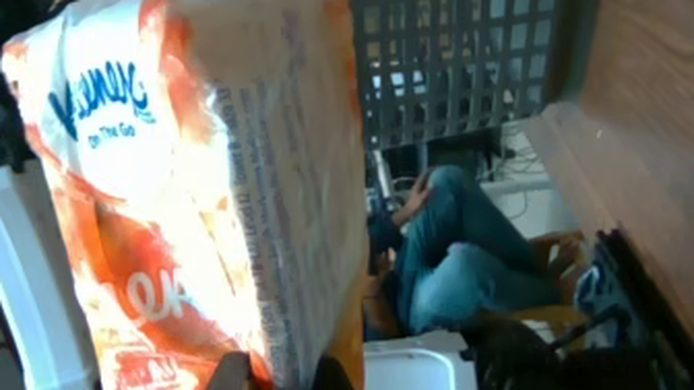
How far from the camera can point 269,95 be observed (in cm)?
8.2

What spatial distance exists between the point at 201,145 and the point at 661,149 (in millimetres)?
501

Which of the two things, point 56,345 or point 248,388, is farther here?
point 56,345

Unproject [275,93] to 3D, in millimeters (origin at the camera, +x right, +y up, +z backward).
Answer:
(-9, 13, -83)

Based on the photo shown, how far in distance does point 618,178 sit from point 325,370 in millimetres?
556

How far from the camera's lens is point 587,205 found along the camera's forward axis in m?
0.662

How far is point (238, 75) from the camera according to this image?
7.8 centimetres

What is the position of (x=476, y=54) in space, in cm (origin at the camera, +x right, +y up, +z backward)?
(12.1, 13.3, -63.6)

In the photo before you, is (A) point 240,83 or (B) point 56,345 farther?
(B) point 56,345

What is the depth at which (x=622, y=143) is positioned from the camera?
576 millimetres

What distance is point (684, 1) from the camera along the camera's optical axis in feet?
1.513

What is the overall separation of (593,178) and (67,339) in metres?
0.473

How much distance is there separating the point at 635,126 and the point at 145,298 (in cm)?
52.4

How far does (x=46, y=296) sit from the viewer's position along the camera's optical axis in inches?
18.17

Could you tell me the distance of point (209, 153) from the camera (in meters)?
0.079

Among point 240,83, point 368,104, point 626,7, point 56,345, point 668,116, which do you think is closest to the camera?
point 240,83

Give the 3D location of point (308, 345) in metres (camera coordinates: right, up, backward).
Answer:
(-0.005, -0.019, -0.087)

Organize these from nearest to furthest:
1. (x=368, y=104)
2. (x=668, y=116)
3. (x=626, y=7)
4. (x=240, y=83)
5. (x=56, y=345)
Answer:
(x=240, y=83) → (x=56, y=345) → (x=668, y=116) → (x=626, y=7) → (x=368, y=104)

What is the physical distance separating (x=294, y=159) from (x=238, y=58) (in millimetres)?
15

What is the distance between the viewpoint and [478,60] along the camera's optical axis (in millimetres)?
642

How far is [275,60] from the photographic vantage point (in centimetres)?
8.4

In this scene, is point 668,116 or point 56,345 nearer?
point 56,345

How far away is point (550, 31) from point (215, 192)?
2.034ft
